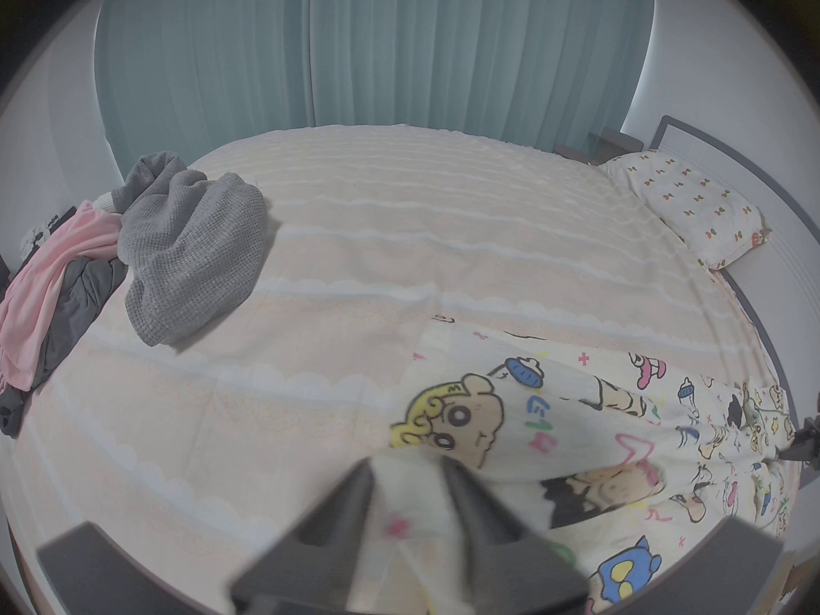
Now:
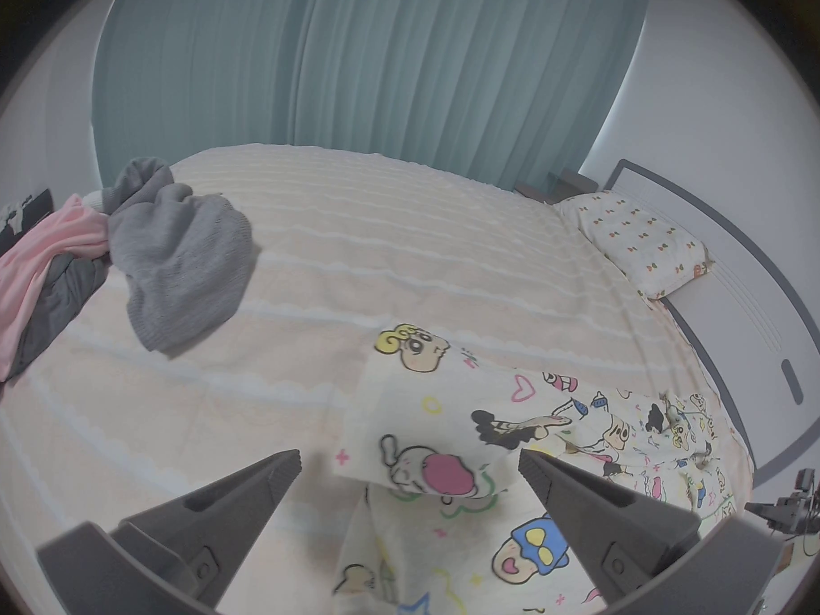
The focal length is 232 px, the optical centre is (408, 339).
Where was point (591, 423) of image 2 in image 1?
[681, 417]
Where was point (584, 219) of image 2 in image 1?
[634, 180]
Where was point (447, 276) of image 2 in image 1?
[499, 237]
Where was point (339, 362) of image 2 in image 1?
[372, 346]
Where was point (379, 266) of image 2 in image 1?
[417, 230]
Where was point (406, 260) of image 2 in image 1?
[449, 222]
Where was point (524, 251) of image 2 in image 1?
[579, 211]
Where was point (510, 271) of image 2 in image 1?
[569, 232]
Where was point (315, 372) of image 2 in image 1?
[342, 360]
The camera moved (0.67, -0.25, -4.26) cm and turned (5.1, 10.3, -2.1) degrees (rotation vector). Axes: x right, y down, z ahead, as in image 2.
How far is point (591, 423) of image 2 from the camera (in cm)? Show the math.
Match in image 1: (681, 417)
Lens distortion: too large to triangulate
Estimated depth ≈ 15.2 cm
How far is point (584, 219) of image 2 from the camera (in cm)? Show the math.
Match in image 1: (634, 180)
Lens distortion: too large to triangulate
Estimated depth ≈ 76.7 cm
